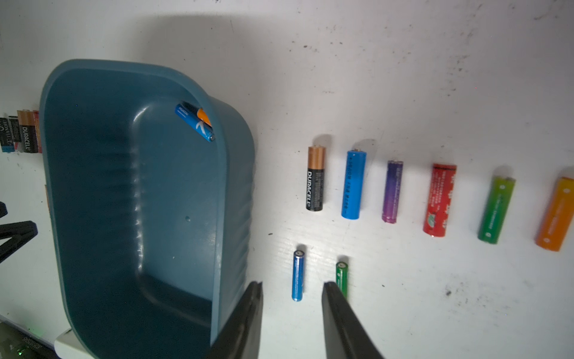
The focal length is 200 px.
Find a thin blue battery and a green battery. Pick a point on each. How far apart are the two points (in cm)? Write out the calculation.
Thin blue battery: pixel (297, 275), depth ≈ 17.9 cm
Green battery: pixel (342, 277), depth ≈ 16.9 cm
Gap in the image plane ≈ 3.7 cm
Depth gap = 17.9 − 16.9 = 1.0 cm
Total distance = √(gap in the image plane² + depth gap²) = √(3.7² + 1.0²) = 3.8 cm
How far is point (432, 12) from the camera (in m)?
0.130
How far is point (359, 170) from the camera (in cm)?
14.8
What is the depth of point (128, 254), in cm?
22.5
